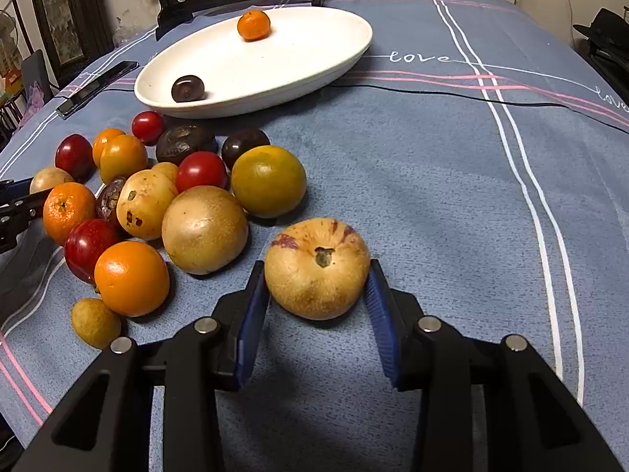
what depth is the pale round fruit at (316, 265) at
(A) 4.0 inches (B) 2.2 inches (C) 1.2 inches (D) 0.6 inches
(A)
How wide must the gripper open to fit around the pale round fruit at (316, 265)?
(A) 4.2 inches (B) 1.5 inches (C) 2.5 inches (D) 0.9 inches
(B)
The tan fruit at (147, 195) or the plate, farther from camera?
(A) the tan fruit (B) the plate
(B)
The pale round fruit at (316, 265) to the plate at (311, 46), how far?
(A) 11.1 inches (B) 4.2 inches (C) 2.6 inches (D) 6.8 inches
(A)
